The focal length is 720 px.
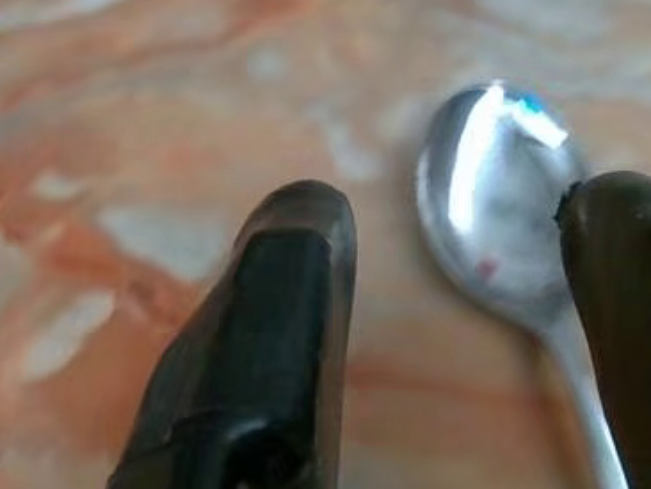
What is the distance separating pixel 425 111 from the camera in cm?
20.0

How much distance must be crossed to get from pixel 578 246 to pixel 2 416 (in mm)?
119

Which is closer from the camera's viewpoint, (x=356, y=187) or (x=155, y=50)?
(x=356, y=187)

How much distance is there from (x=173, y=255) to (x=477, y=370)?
0.077 meters

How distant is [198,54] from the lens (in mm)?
224

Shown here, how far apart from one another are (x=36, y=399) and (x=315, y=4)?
0.149 metres

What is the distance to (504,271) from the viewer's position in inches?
6.17

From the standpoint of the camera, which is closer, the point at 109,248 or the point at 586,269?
the point at 586,269

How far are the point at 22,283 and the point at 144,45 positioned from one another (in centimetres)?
9.2

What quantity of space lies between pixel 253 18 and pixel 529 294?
134mm

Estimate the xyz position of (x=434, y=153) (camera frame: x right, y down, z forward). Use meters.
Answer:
(0.026, -0.021, 0.169)

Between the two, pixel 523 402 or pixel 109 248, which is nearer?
pixel 523 402

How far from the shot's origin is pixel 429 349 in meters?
0.153

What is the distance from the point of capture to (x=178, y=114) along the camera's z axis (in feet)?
0.680

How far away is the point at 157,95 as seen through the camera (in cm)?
21.3

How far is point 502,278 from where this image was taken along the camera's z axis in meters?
0.156

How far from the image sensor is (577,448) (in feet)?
0.455

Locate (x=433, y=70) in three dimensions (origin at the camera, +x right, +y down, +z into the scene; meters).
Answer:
(0.032, -0.052, 0.211)

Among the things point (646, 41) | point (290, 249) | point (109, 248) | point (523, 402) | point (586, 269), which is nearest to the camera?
point (290, 249)

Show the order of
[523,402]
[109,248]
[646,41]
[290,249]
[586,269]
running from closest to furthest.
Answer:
[290,249], [586,269], [523,402], [109,248], [646,41]

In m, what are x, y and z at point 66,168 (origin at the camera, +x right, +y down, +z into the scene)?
(-0.070, -0.021, 0.197)

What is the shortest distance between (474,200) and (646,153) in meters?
0.056

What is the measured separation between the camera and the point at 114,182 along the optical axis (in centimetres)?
19.2
